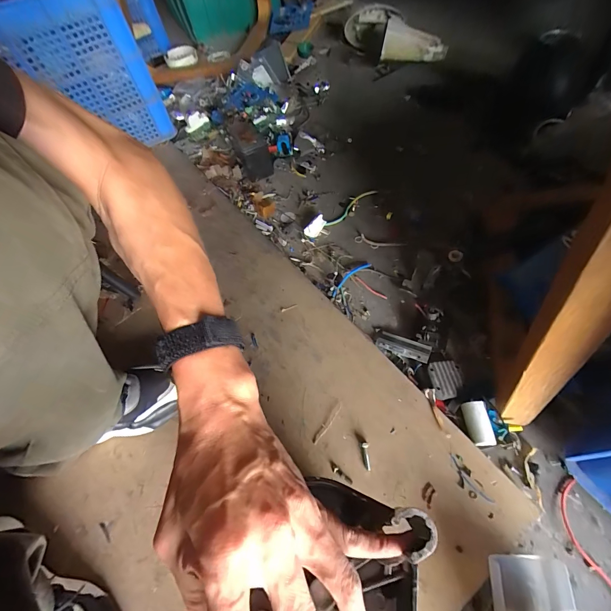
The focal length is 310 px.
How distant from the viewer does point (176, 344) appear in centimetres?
21.9

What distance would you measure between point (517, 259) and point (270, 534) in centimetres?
55.2

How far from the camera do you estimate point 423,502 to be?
1.327 feet

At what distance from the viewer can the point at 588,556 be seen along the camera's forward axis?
1.245 ft

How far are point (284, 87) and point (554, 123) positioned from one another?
79.0cm

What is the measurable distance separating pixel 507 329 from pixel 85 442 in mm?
598

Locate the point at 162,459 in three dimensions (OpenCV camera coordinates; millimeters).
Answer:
(-214, 231, 468)

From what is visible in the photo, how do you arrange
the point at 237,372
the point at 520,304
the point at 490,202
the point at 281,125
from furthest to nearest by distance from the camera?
1. the point at 281,125
2. the point at 490,202
3. the point at 520,304
4. the point at 237,372

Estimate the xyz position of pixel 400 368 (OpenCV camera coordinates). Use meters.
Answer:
(0.157, 0.104, 0.518)

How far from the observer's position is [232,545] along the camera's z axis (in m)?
0.153

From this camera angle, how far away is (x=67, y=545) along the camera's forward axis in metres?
0.432

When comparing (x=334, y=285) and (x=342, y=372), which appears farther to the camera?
(x=334, y=285)

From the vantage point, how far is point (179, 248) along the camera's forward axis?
0.249 m

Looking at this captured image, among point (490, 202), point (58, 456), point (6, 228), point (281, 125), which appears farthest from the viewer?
point (281, 125)

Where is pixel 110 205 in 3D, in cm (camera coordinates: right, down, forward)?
(-15.5, -7.9, 24.9)

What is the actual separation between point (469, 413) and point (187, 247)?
0.437m

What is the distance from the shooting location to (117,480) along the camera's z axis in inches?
18.36

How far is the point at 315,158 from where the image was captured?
82.4cm

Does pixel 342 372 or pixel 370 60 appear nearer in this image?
pixel 342 372

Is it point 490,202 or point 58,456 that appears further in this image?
point 490,202

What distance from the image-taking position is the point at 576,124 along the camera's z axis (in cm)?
72.0

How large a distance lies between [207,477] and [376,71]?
1.317 meters

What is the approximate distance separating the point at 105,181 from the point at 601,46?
1.049 metres
